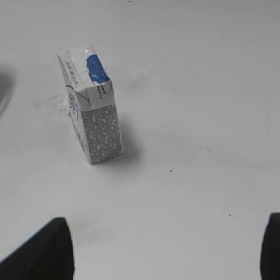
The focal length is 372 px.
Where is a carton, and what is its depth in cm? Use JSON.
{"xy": [90, 106], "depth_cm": 33.9}
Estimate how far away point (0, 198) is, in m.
0.377
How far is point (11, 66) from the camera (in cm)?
50.6
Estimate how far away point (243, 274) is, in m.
0.330
